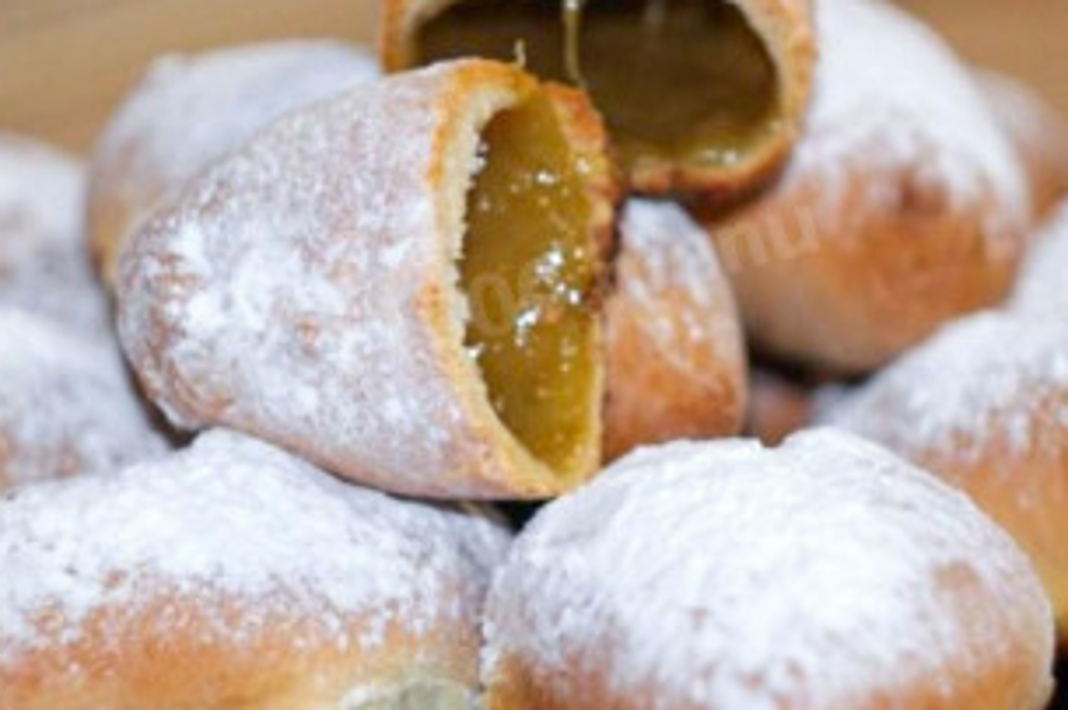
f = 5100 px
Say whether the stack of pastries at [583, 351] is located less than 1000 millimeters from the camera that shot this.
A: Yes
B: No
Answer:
A
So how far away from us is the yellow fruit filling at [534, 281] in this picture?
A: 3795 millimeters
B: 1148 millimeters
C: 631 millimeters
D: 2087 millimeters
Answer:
C
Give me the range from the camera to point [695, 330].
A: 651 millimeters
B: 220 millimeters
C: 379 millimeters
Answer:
A
